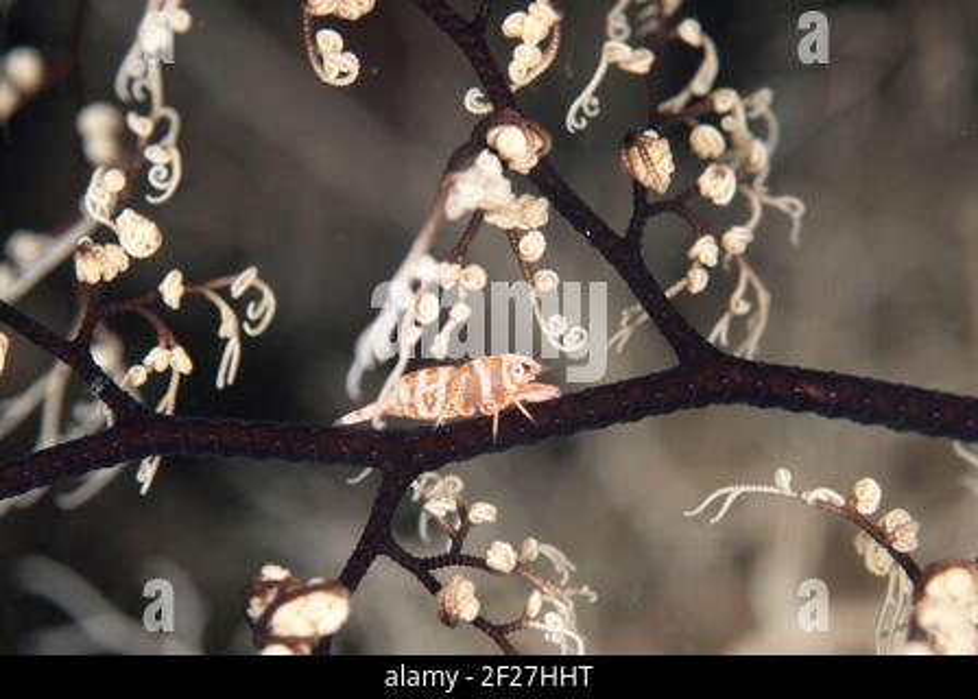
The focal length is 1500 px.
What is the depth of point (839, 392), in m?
0.100
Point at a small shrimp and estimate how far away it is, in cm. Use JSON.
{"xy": [463, 392], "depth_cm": 10.1}
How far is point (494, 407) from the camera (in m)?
0.100
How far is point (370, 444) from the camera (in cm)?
10.0
